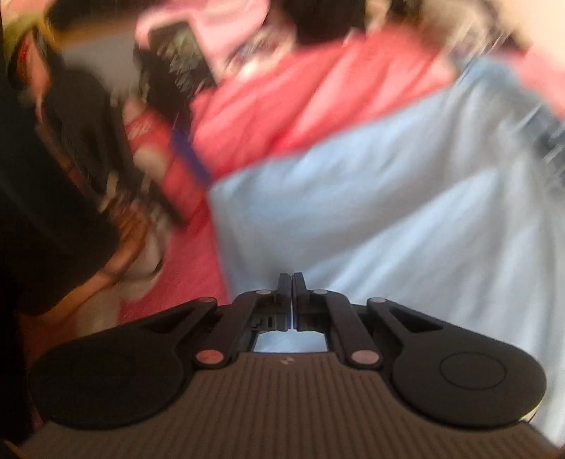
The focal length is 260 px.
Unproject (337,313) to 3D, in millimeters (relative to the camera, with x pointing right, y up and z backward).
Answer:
(16, -28, -78)

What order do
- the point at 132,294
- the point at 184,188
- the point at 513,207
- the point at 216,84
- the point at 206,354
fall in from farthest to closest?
the point at 216,84 → the point at 184,188 → the point at 132,294 → the point at 513,207 → the point at 206,354

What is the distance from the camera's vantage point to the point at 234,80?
37.2 centimetres

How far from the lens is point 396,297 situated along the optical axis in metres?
0.155

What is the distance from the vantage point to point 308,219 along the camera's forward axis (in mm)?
207

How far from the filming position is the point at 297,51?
396 mm

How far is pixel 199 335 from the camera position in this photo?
71mm

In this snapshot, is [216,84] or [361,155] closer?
[361,155]

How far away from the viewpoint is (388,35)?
399mm

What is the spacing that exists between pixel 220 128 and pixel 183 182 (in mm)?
89

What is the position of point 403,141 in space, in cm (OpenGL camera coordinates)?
(11.3, 8.1, -23.2)

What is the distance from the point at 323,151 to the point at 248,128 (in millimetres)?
109

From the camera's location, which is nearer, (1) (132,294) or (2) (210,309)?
(2) (210,309)

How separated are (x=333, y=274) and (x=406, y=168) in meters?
0.117

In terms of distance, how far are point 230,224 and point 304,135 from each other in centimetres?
12.9

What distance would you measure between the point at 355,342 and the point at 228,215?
18.5 centimetres

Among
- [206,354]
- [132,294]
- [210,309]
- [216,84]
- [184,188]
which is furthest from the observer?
[216,84]

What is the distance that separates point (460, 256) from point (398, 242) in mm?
47

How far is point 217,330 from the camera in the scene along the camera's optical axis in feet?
0.224

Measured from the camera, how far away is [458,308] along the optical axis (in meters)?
0.136

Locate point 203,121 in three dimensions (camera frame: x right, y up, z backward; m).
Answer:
(-0.111, 0.136, -0.319)

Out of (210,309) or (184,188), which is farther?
(184,188)

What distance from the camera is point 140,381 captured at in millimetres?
44
